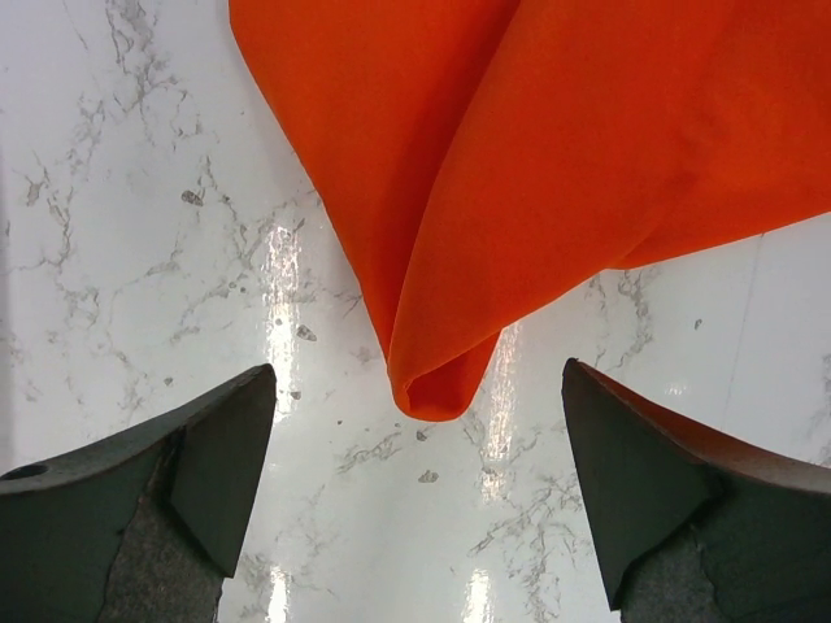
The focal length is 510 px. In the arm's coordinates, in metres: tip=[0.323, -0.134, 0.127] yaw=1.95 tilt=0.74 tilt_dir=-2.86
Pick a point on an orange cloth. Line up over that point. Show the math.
Orange cloth: at (500, 149)
Spot straight below the gripper: (408, 348)
Offset right in the image ≈ 0.038 m
Offset up in the image ≈ 0.075 m
Image right, in the arm's axes = (cos(yaw), sin(yaw)) = (cos(1.95), sin(1.95)) = (-0.370, 0.929)
Image up, in the arm's axes = (-sin(yaw), cos(yaw)) = (-0.929, -0.370)
Move = offset right · image right + offset up · image up = 0.038 · (-0.370, 0.929) + 0.075 · (-0.929, -0.370) = (-0.084, 0.008) m
Target = tip + move = (0.323, -0.134) + (-0.084, 0.008) = (0.239, -0.126) m
Length of the move = √((-0.084)² + 0.008²) = 0.084 m
Already lined up (within 0.02 m)? 0.084 ≥ 0.02, so no
